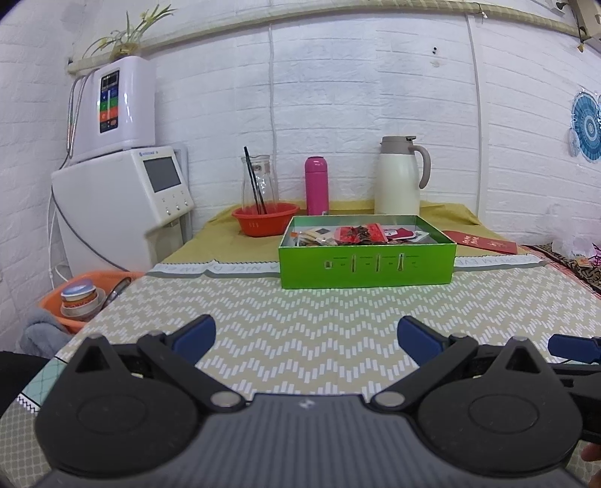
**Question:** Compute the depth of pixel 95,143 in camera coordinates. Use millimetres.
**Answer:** 584 millimeters.

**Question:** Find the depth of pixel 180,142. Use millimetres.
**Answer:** 795 millimeters.

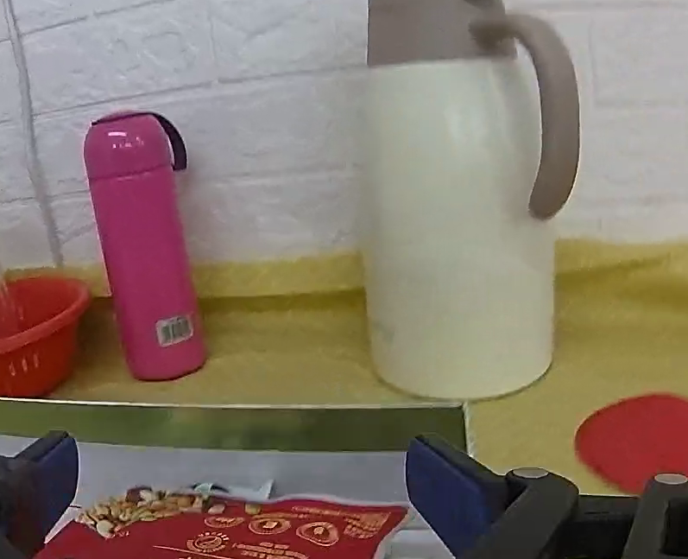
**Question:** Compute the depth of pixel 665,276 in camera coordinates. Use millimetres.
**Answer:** 458 millimeters.

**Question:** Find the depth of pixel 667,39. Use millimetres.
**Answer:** 429 millimeters.

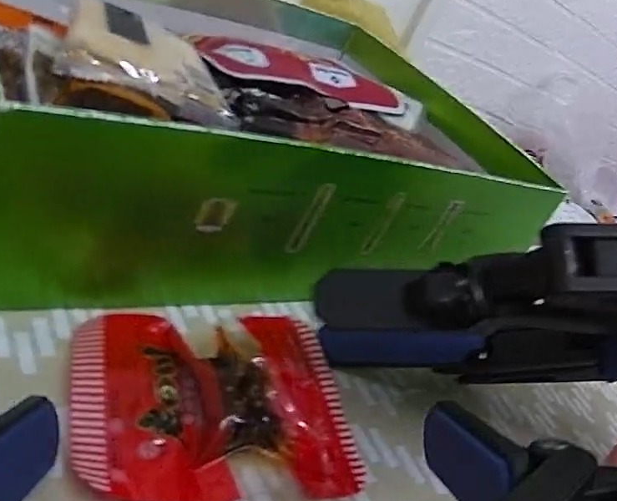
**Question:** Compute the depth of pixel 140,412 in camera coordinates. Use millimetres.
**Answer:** 158 millimeters.

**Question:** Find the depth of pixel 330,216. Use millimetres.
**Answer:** 219 millimeters.

